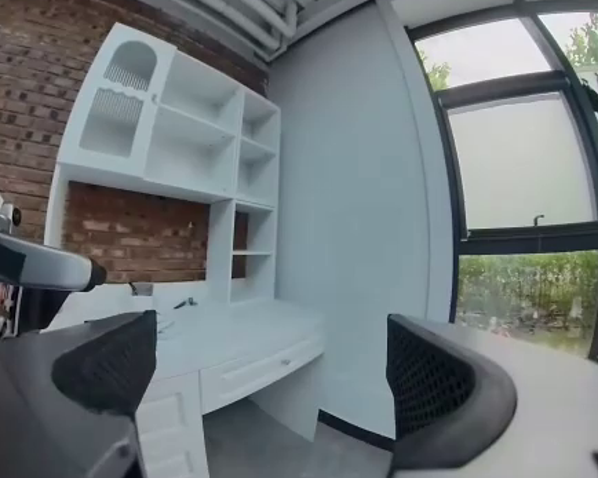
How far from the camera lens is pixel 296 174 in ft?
4.077

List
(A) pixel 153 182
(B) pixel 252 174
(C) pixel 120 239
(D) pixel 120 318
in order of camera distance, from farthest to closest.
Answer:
(B) pixel 252 174, (C) pixel 120 239, (A) pixel 153 182, (D) pixel 120 318

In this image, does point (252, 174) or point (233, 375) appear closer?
point (233, 375)

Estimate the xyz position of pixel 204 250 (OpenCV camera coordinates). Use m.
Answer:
(-0.549, 0.072, 1.140)

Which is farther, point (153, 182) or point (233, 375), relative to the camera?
point (153, 182)

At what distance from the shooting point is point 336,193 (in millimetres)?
1095

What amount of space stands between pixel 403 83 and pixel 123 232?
5.282 ft

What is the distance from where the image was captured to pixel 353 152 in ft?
3.452

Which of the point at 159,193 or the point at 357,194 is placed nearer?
the point at 159,193

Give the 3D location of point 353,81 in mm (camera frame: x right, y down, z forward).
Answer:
(355, -927, 1045)

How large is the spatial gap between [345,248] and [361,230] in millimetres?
122

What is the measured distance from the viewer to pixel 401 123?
0.911 m

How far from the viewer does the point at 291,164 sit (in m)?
1.270

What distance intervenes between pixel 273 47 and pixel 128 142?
4.471 feet

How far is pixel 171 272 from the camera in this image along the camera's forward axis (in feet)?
3.209

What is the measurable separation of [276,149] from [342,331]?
106.8cm

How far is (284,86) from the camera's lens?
4.466 ft

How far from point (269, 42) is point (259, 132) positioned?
0.766 meters

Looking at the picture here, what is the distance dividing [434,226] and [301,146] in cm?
87.9

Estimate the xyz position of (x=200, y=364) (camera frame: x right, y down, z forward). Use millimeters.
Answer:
(-231, 314, 440)

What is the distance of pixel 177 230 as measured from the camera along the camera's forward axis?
997 millimetres

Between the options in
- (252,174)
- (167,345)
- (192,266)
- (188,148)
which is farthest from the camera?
(252,174)

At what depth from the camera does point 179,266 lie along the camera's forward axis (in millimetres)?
1018
